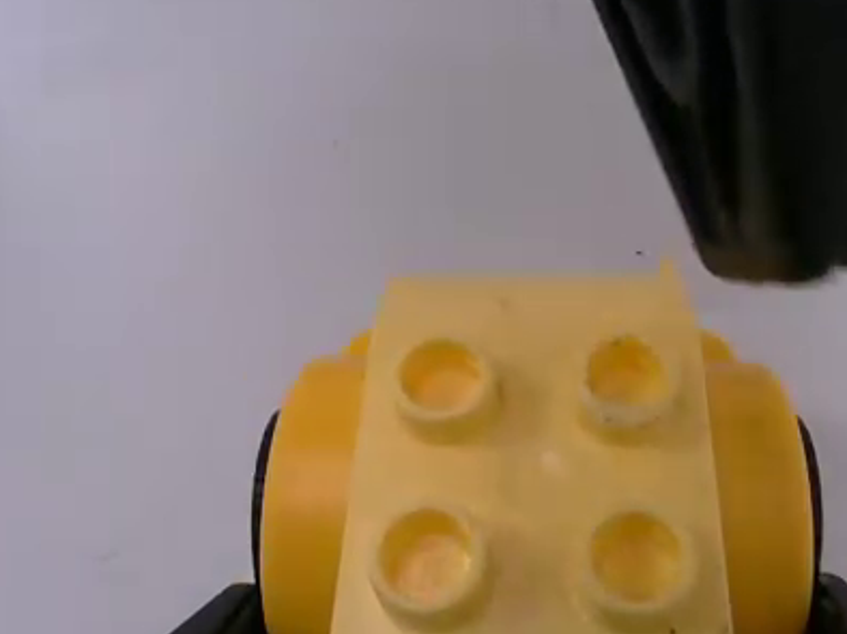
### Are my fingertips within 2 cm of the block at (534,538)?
Nope.

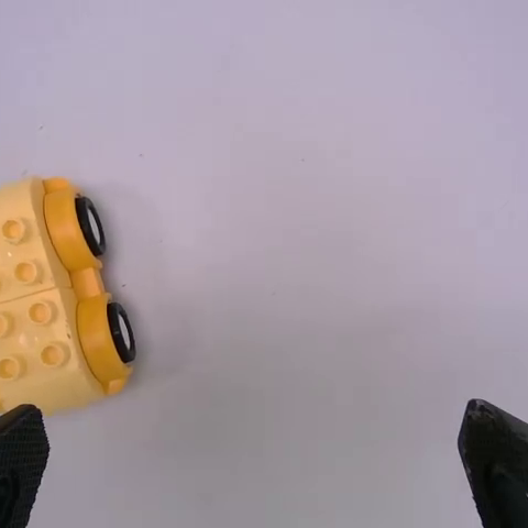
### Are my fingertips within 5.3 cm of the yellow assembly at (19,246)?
Nope.

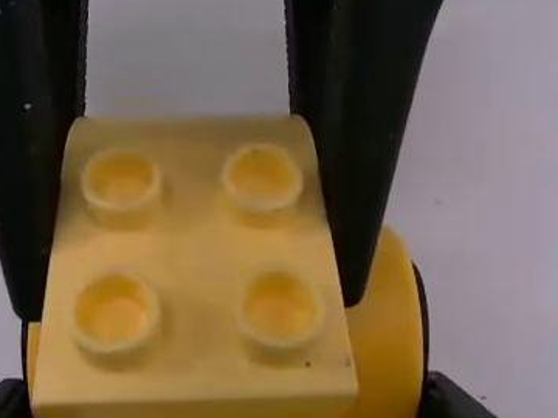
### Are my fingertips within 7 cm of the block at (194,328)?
Yep.

